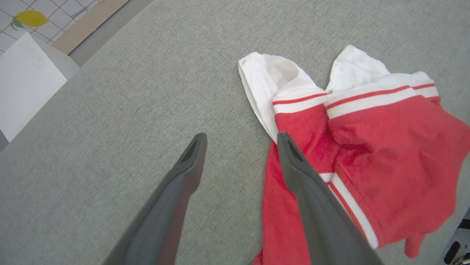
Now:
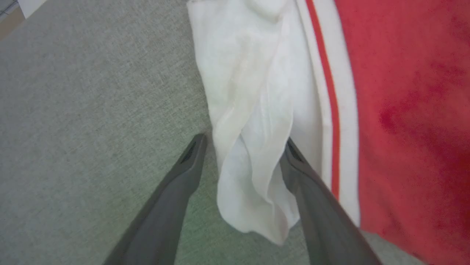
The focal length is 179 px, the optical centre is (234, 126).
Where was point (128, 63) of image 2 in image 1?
[78, 180]
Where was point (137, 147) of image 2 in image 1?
[91, 222]
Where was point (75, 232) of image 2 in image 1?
out of view
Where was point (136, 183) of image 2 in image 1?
[94, 242]
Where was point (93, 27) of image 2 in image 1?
[56, 165]
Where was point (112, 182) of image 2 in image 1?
[82, 245]
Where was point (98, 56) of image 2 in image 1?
[62, 180]
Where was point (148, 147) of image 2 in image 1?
[97, 220]
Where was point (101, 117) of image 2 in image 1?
[69, 212]
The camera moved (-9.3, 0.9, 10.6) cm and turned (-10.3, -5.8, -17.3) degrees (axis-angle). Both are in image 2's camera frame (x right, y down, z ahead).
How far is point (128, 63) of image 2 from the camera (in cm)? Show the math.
Same point in image 1: (78, 180)
Lens distortion: too large to triangulate
Depth ≈ 9.6 cm
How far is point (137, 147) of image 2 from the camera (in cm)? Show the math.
Same point in image 1: (91, 222)
Lens distortion: too large to triangulate
Depth ≈ 9.3 cm
